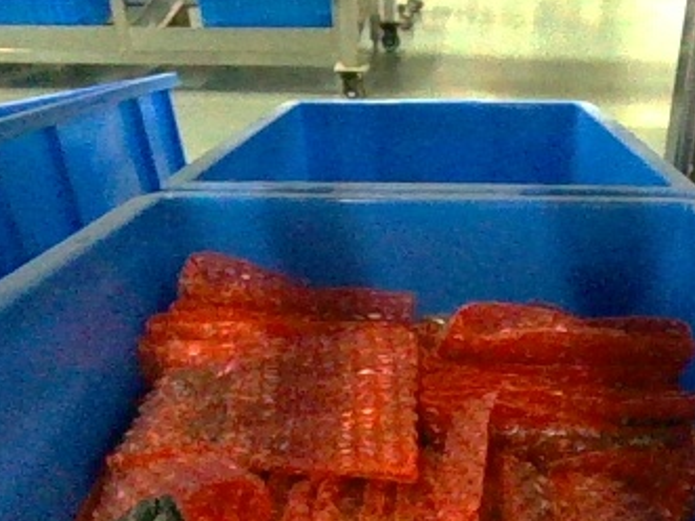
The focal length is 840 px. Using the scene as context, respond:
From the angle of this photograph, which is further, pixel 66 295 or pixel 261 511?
pixel 66 295

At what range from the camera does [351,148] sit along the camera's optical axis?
1008 mm

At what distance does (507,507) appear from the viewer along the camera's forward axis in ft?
1.19

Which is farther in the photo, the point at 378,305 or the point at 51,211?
the point at 51,211

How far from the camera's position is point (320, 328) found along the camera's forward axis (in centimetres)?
47.6

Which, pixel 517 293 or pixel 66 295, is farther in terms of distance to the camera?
pixel 517 293

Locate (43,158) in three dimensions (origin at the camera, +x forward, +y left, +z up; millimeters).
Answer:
(710, 241, 79)

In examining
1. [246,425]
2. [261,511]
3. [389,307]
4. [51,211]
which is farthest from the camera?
[51,211]

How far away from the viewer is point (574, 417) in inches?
16.27

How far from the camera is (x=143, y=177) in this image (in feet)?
3.04

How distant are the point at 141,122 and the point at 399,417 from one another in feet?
2.07

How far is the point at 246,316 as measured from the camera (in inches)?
19.15

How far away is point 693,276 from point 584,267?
0.249 ft

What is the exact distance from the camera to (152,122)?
0.95 m

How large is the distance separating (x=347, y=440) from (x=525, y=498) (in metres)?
0.09

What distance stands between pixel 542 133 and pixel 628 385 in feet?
1.97

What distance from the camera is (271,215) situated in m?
0.54

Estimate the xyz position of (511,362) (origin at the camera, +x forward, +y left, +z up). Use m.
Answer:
(0.435, -0.086, -0.054)

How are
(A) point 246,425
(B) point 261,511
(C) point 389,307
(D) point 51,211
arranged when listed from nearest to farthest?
(B) point 261,511
(A) point 246,425
(C) point 389,307
(D) point 51,211

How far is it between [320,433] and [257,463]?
3.5cm

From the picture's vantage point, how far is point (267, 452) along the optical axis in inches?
14.65

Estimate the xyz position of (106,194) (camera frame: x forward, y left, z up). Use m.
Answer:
(0.823, 0.224, 0.060)

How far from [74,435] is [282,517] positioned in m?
0.12
